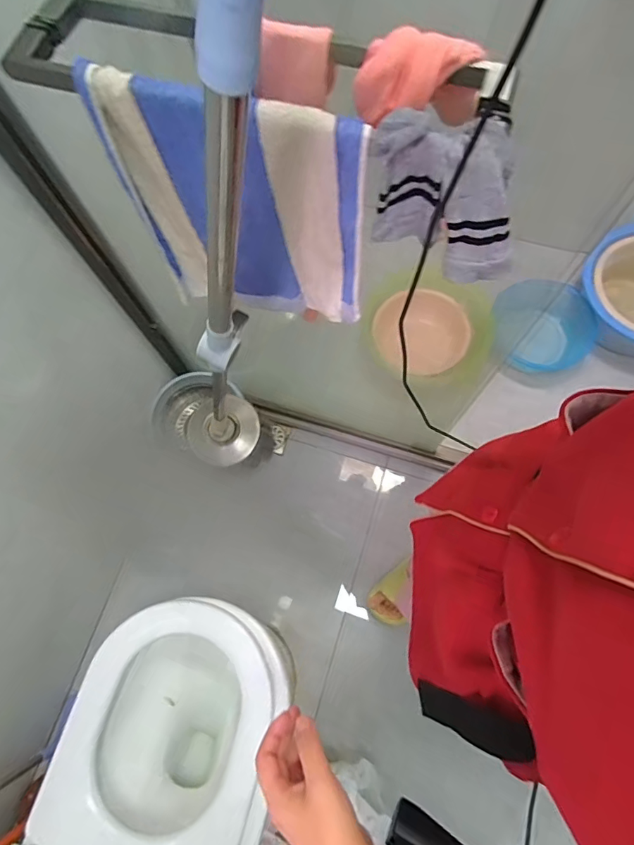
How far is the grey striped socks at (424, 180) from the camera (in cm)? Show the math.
Opposite edges: (472, 122), (472, 283)
Physical size ≈ 14.0 cm
Apparent size = 283 - 122 = 161 px
Focal length ≈ 470 px
Depth = focal length · physical size / apparent size = 470 · 14.0 / 161 = 40.9 cm
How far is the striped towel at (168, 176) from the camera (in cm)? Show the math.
Opposite edges: (72, 74), (369, 138)
Physical size ≈ 35.3 cm
Apparent size = √((369 - 72)² + (138 - 74)²) = 304 px
Depth = focal length · physical size / apparent size = 470 · 35.3 / 304 = 54.6 cm
